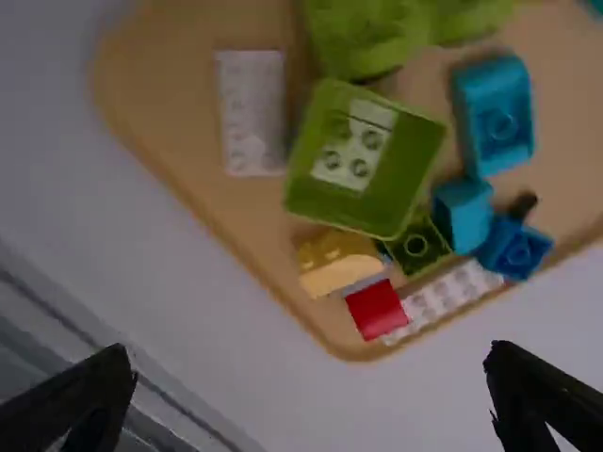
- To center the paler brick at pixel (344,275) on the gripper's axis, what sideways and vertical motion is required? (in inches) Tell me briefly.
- Go 0.8 in right and 1.9 in down.
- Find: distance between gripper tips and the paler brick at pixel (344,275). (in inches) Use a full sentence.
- Distance from the claw tips to the paler brick at pixel (344,275) is estimated at 4.9 in.
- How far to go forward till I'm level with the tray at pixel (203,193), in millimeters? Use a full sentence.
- Along the tool axis, the tray at pixel (203,193) sits beyond the tool tip by 134 mm.
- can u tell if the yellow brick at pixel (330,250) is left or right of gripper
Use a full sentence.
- With the gripper as reference, the yellow brick at pixel (330,250) sits to the right.
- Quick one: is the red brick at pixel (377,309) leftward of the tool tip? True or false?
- False.
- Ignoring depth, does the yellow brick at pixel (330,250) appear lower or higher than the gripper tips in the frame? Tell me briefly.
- The yellow brick at pixel (330,250) is higher in the frame.
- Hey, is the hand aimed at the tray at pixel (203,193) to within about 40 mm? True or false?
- False.
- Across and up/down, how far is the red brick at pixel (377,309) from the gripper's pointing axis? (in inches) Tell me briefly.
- Move the gripper 1.7 in right and 3.1 in down.
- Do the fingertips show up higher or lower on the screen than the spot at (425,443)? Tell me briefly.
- The fingertips are higher in the photo.
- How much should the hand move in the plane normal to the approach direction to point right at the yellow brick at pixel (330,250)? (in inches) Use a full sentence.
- It's 0.5 in right and 1.3 in down in the gripper's frame.
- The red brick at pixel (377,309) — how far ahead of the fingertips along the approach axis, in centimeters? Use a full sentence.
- The gripper's remaining advance to be level with the red brick at pixel (377,309) is 12.2 cm.
